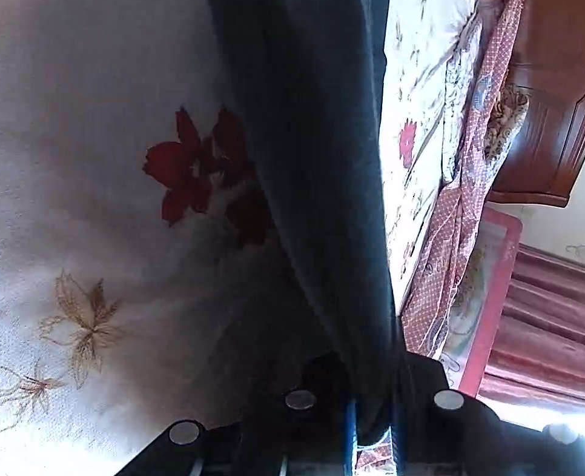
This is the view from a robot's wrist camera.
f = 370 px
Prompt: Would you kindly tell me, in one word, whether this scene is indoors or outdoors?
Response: Indoors

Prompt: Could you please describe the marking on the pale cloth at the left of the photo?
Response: The pale cloth has red flowers and golden-brown, stitched-looking flowers on it.

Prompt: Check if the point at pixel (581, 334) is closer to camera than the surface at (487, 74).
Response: nope

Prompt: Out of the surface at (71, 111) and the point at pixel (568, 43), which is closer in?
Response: the surface at (71, 111)

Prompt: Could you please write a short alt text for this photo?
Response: A gripper holds a dark piece of fabric above a pale, flower-decorated cloth in a room.

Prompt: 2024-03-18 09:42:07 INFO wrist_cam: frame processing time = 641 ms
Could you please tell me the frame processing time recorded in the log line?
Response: The recorded frame processing time is 641 ms.

